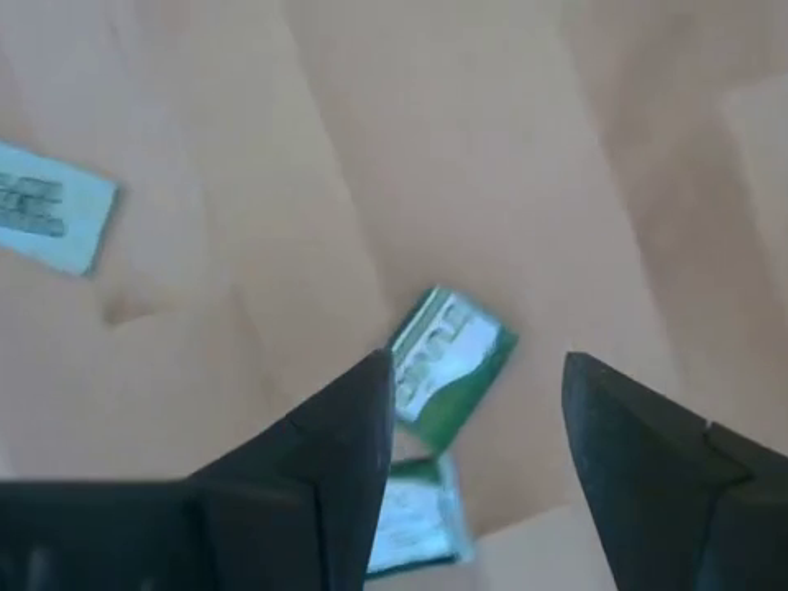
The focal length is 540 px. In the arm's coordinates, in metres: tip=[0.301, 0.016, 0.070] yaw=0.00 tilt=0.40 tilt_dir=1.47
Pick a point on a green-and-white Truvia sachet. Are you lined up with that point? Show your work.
Green-and-white Truvia sachet: pixel (453, 343)
Spot straight below the gripper: (450, 355)
Offset right in the image ≈ 0.001 m
Offset up in the image ≈ 0.004 m
Image right, in the arm's axes = (cos(yaw), sin(yaw)) = (cos(0.00), sin(0.00)) = (1.000, 0.000)
Image up, in the arm's axes = (-sin(yaw), cos(yaw)) = (0.000, 1.000)
Move = offset right × image right + offset up × image up = 0.001 × (1.000, 0.000) + 0.004 × (0.000, 1.000) = (0.001, 0.004) m
Goal = tip + move = (0.301, 0.016) + (0.001, 0.004) = (0.302, 0.020) m
Length of the move = √(0.001² + 0.004²) = 0.004 m
Lined up (within 0.02 m)? 0.004 < 0.02, so yes
